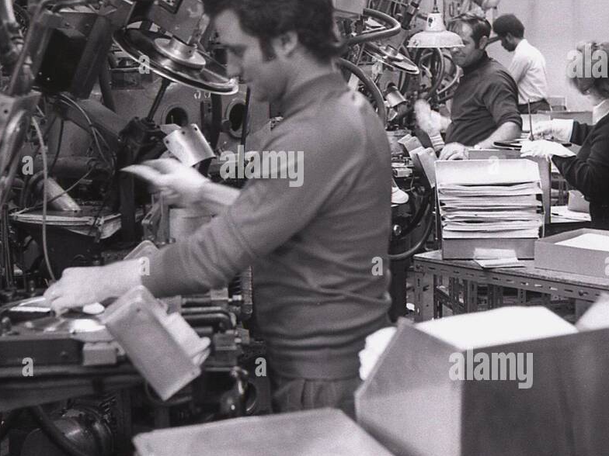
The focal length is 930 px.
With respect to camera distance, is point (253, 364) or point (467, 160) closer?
point (253, 364)

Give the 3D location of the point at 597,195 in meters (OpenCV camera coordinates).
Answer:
(1.04, -0.12, 3.33)

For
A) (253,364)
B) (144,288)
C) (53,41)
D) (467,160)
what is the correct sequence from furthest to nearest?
(467,160) > (253,364) > (53,41) > (144,288)

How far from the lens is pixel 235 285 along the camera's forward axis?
2322mm

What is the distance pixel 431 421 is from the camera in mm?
1235

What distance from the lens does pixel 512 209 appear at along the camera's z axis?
10.4 ft

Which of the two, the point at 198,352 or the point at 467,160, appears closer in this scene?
the point at 198,352

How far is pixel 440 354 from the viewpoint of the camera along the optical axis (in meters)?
1.20

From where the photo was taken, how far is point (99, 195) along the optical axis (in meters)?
2.45

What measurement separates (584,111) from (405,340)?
8.77 m

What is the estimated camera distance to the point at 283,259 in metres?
1.70

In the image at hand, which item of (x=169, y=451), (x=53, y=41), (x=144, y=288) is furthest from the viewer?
(x=53, y=41)

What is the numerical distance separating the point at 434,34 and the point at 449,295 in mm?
1686

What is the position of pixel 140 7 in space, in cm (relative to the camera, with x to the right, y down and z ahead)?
(-41, -55, 229)

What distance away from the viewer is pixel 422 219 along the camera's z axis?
13.9 ft

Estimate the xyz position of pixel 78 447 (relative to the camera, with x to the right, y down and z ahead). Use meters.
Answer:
(-0.54, 0.52, 2.18)

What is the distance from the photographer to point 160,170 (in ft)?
6.46

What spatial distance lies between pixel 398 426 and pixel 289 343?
45 centimetres

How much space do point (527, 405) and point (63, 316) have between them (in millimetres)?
827

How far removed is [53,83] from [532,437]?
153cm

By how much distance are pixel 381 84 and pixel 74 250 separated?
3655 millimetres

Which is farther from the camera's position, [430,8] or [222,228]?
[430,8]

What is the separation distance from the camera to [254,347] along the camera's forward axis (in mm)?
2802
